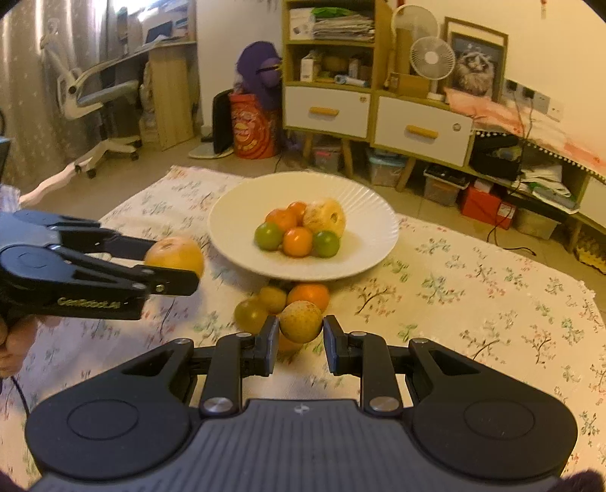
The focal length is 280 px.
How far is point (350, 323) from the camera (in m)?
0.244
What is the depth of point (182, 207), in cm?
38.1
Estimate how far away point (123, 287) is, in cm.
11.6
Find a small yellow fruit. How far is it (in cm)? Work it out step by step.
Location: (301, 321)
Edges: (286, 338), (316, 306)
Size in the image = √((316 - 286)² + (338 - 306)²) = 44 px
Physical size ≈ 2.2 cm
Distance = focal length × physical size / size in the image = 280 × 2.2 / 44 = 14.0 cm
